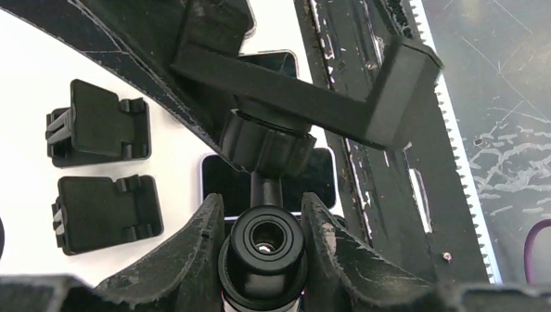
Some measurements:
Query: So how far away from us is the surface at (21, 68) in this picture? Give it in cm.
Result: 47.6 centimetres
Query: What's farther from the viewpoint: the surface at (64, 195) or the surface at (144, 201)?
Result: the surface at (144, 201)
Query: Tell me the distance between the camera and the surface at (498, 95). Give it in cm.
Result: 45.9 centimetres
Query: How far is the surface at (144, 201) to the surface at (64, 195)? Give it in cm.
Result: 10.0 centimetres
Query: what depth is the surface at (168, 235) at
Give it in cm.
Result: 44.7 centimetres
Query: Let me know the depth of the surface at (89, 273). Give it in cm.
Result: 44.3 centimetres
